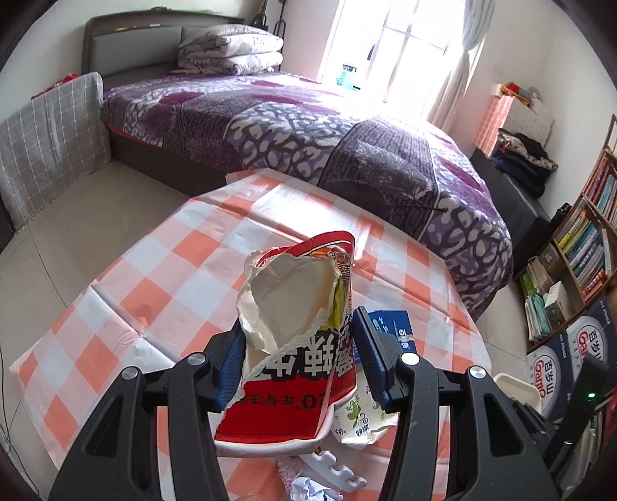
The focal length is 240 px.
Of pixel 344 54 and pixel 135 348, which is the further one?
pixel 344 54

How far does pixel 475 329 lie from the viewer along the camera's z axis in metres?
0.351

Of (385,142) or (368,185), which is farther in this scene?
(385,142)

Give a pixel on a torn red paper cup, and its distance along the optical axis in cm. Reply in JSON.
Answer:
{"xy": [297, 347], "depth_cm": 8.8}

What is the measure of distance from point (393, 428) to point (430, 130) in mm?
1499

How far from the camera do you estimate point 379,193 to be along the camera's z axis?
490mm

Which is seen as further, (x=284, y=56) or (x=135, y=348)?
(x=284, y=56)

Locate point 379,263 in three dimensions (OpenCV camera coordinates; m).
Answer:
(0.125, 0.013, 0.381)

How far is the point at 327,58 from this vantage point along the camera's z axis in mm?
1857

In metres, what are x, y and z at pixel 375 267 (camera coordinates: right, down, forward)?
(0.115, 0.020, 0.371)

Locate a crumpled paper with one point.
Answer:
(313, 489)

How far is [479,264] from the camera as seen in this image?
1.478 feet

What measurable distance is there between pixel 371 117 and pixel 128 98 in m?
1.052

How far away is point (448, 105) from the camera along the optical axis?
5.216 ft

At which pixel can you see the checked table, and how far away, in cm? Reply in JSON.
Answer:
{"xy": [161, 276], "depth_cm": 28.0}

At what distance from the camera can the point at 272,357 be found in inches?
3.38

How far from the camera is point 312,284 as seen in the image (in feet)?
0.339

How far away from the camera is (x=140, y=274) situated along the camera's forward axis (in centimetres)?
27.2

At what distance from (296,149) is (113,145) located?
102.5 centimetres

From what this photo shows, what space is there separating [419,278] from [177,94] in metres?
0.970
